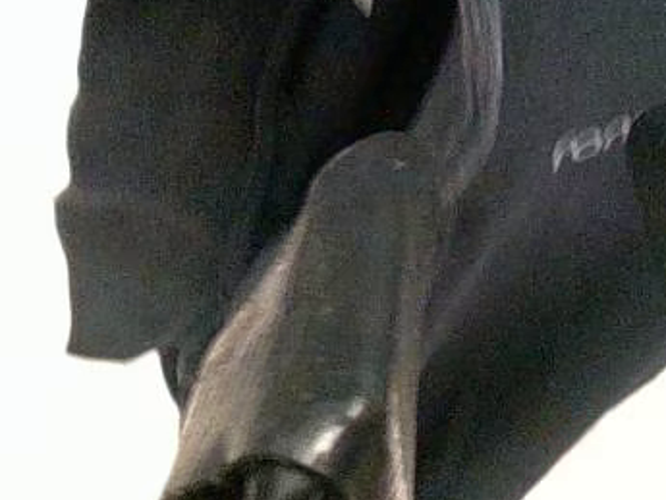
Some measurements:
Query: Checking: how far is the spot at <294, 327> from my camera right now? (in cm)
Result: 6.2
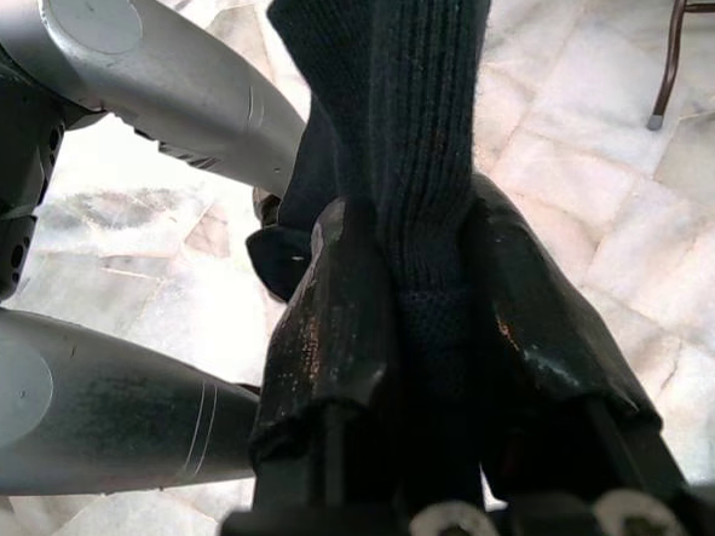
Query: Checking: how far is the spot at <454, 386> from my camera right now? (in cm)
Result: 6.5
